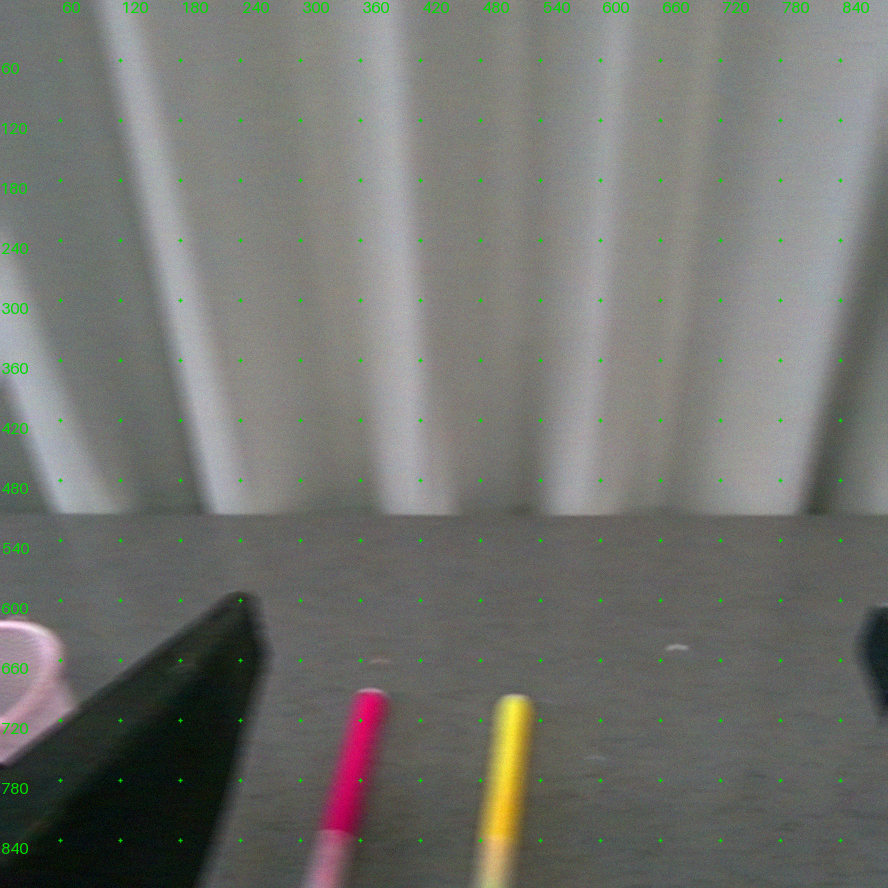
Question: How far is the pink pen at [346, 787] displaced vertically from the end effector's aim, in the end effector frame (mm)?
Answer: down: 285

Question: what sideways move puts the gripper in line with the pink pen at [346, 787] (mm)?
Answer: left: 86

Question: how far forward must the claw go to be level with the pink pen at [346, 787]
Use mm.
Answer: 176

